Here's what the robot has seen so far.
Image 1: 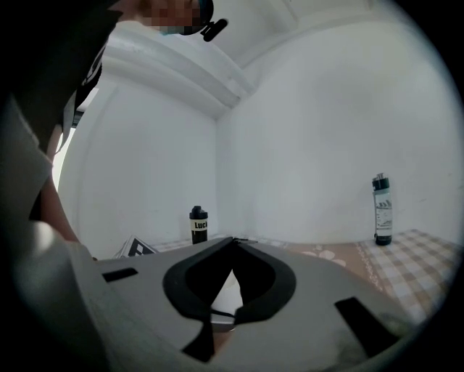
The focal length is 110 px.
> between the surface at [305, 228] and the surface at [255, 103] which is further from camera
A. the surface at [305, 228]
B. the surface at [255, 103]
B
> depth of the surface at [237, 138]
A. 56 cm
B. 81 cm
B
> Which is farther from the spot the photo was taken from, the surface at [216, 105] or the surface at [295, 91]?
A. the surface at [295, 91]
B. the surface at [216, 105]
B
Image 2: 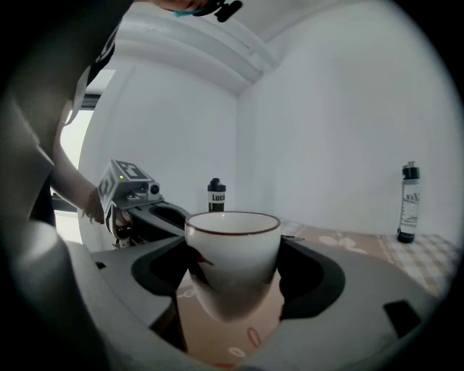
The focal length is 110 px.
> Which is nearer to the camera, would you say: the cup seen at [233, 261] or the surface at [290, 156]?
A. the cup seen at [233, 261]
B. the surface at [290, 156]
A
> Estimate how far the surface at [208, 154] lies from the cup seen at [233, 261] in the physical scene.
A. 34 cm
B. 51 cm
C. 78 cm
C
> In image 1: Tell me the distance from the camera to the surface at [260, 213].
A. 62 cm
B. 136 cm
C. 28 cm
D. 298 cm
A
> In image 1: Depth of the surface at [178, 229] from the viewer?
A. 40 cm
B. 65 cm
B
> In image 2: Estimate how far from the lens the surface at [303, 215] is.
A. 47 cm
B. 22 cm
A
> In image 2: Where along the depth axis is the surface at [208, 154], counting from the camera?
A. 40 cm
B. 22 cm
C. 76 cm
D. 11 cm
C
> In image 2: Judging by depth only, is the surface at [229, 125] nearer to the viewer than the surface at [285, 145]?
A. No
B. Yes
A
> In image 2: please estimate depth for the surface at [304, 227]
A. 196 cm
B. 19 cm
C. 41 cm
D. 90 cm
C
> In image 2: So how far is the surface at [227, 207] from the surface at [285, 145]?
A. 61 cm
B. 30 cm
A
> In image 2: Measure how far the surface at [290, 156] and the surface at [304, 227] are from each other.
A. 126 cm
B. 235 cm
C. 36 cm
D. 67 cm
C
